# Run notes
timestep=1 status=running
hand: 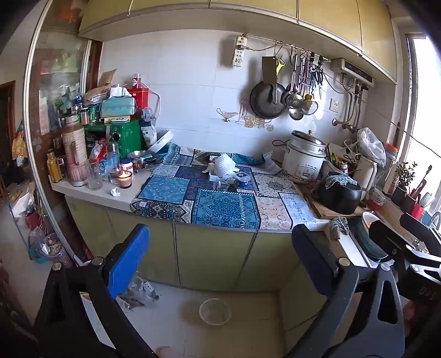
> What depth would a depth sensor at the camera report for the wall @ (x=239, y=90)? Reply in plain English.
It's roughly 86.5 centimetres from the lens.
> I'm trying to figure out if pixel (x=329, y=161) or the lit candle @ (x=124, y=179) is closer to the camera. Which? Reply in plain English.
Going with the lit candle @ (x=124, y=179).
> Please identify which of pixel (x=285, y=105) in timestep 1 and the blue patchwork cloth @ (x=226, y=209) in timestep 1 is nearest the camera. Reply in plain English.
The blue patchwork cloth @ (x=226, y=209) in timestep 1 is nearer the lens.
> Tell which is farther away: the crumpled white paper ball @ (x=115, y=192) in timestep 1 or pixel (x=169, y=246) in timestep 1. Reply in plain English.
That would be pixel (x=169, y=246) in timestep 1.
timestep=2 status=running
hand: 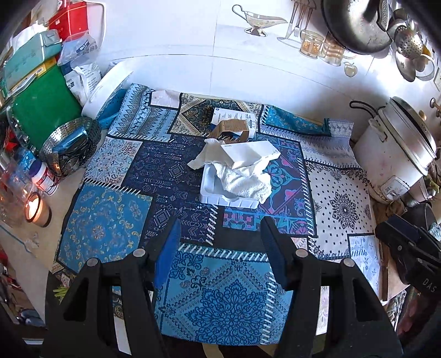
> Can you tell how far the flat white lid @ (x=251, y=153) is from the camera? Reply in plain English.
I'd estimate 32.4 centimetres.
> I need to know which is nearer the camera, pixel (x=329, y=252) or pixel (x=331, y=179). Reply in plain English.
The closer one is pixel (x=329, y=252).
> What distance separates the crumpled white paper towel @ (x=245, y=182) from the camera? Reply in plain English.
Its depth is about 29.8 centimetres.
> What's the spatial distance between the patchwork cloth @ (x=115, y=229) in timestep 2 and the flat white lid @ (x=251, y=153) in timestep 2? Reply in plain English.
Best guess: 28.9 centimetres.
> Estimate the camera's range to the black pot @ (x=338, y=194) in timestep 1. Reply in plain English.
It's roughly 61.4 centimetres from the lens.
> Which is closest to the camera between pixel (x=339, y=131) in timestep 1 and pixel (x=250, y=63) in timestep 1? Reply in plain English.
It looks like pixel (x=250, y=63) in timestep 1 is nearer.
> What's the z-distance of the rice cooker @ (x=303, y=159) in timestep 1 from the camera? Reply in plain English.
It's 79.9 centimetres away.
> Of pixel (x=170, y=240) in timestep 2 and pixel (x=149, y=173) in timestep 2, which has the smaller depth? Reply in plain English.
Pixel (x=170, y=240) in timestep 2.
